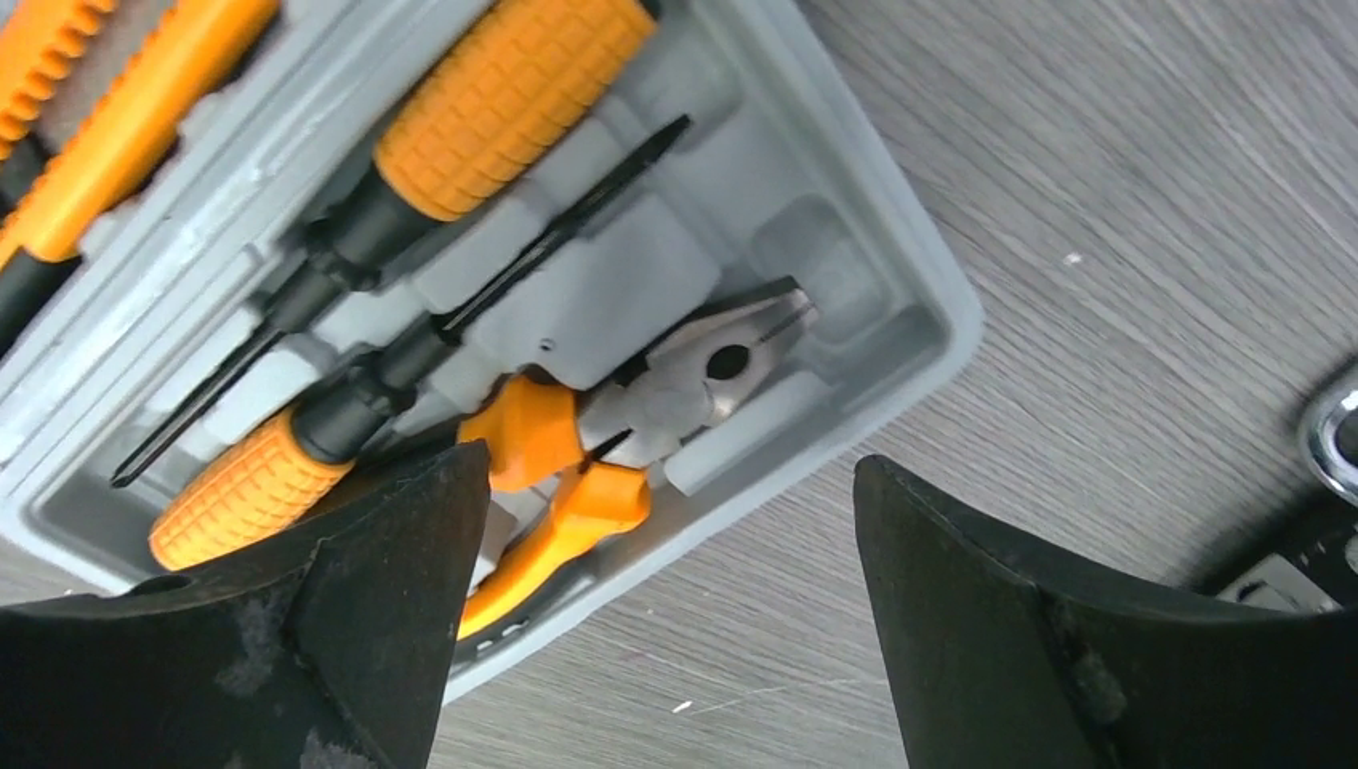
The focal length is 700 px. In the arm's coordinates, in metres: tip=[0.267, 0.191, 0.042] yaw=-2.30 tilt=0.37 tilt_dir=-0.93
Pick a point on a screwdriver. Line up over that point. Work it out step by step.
Screwdriver: at (530, 68)
Going straight down, the gripper lands at: (665, 435)
Gap right in the image ≈ -0.022 m
Gap up in the image ≈ 0.078 m
Image right, in the arm's axes = (cos(yaw), sin(yaw)) = (cos(-2.30), sin(-2.30)) = (-0.666, -0.746)
Image up, in the arm's axes = (-sin(yaw), cos(yaw)) = (0.746, -0.666)
Move = gap right × image right + gap up × image up = -0.022 × (-0.666, -0.746) + 0.078 × (0.746, -0.666) = (0.073, -0.036) m
New position = tip + move = (0.267, 0.191) + (0.073, -0.036) = (0.340, 0.155) m
Length of the move = √(0.073² + (-0.036)²) = 0.081 m
Lined up before moving (within 0.02 m)? 0.081 ≥ 0.02, so no
